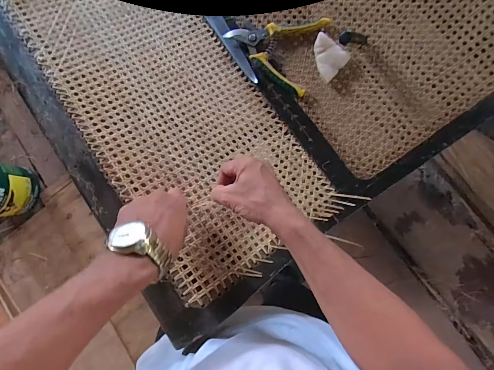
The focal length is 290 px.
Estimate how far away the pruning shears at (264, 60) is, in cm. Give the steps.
Edges: (223, 35), (331, 20)
Actual size parallel to the image plane ≈ 20.1 cm
Size in the image = √((331 - 223)² + (35 - 20)²) = 109 px
Distance from the camera = focal length × actual size / size in the image = 290 × 20.1 / 109 = 53.5 cm
